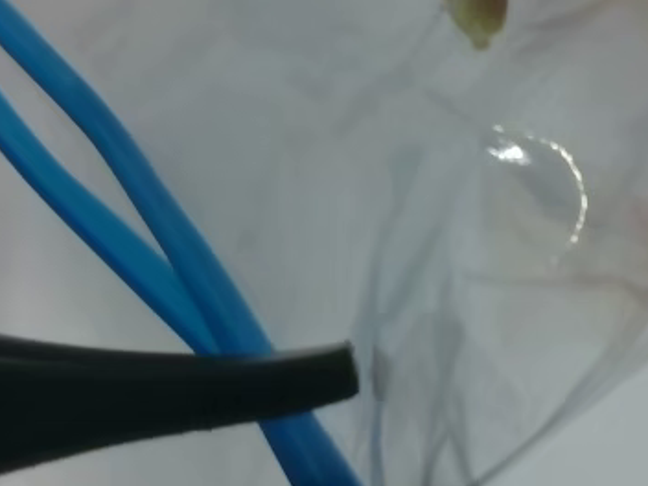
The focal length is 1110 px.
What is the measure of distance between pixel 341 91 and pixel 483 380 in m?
0.107

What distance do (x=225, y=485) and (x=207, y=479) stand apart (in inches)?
0.45

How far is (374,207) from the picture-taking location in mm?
341

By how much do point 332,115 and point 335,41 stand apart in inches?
0.91

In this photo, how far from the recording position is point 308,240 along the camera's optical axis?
366 millimetres

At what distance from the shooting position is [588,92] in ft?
0.931

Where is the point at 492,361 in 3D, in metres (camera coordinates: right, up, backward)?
(0.046, -0.033, -0.303)

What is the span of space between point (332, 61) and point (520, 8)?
0.263 ft

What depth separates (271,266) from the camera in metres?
0.379

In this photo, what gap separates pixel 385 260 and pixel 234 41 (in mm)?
113

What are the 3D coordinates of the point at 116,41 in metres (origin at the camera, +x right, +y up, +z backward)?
(-0.085, 0.083, -0.468)

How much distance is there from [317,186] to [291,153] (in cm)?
1.9

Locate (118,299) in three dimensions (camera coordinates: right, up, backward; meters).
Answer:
(-0.079, -0.022, -0.432)

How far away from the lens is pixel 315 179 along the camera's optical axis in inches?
14.34

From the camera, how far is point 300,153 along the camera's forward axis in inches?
14.59

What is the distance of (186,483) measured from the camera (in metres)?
0.411

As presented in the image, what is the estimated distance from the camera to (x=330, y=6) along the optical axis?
358mm

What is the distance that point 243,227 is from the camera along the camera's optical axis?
0.393m
